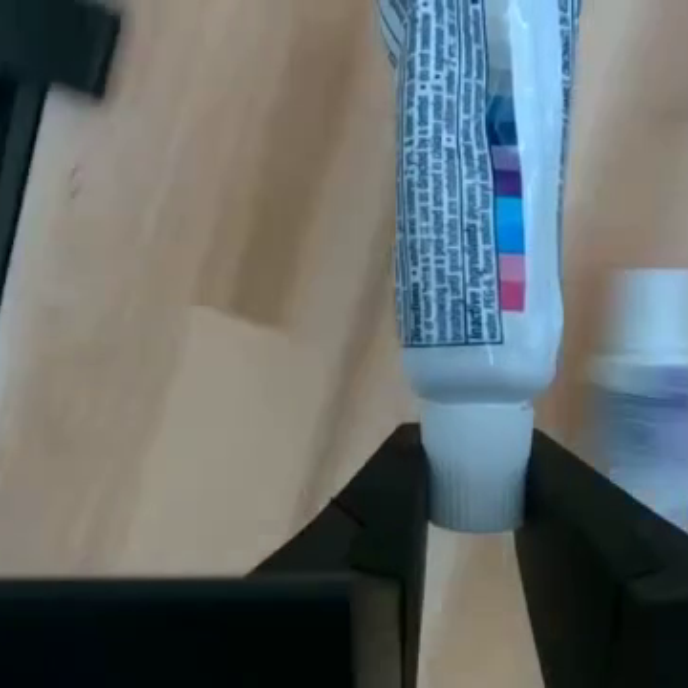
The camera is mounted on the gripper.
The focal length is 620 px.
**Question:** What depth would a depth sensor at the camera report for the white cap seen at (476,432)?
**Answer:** 8.7 centimetres

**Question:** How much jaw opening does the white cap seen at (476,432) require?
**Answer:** 1.4 centimetres

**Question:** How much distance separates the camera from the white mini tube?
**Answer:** 8.5 centimetres

